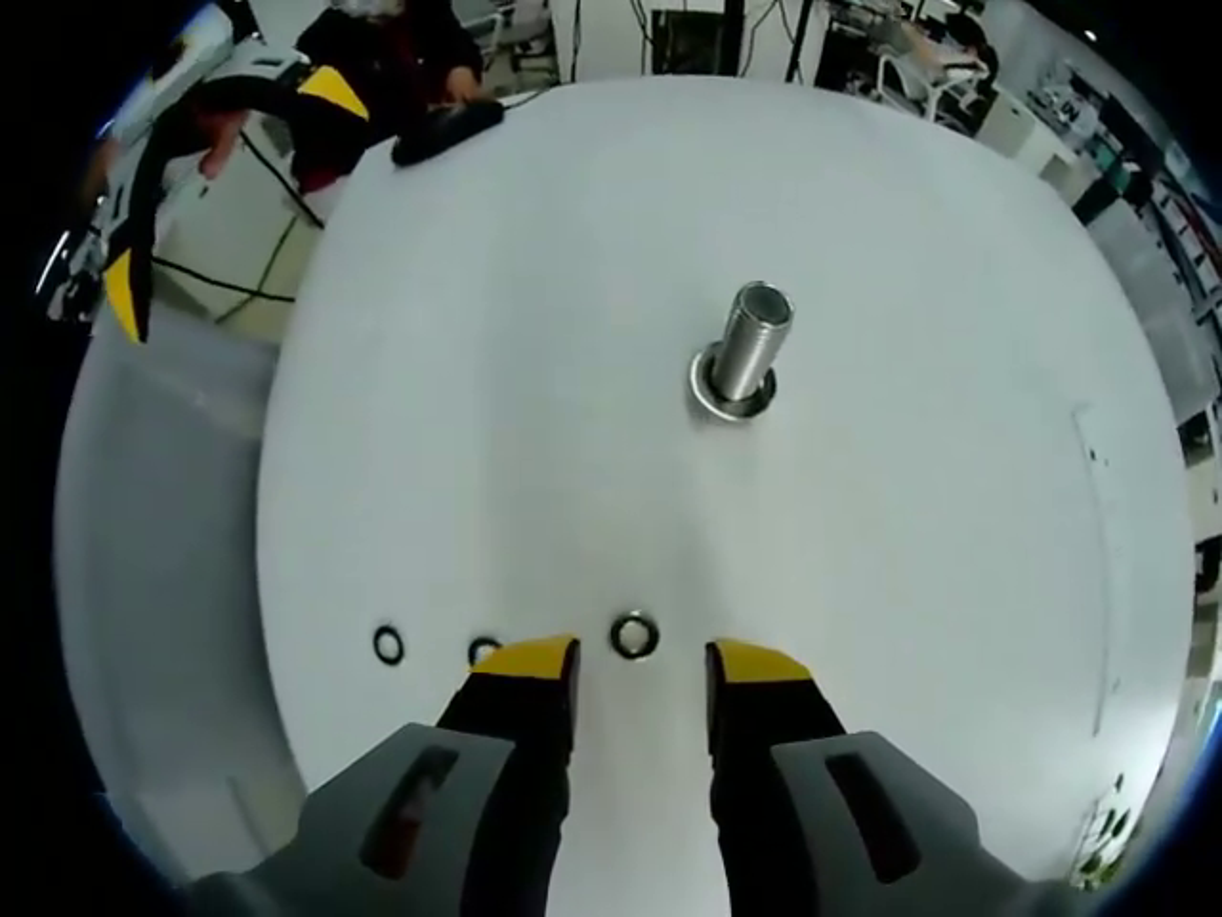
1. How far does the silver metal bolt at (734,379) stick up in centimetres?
It stands 7 centimetres high.
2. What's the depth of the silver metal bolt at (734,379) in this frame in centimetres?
I'd say 14 centimetres.
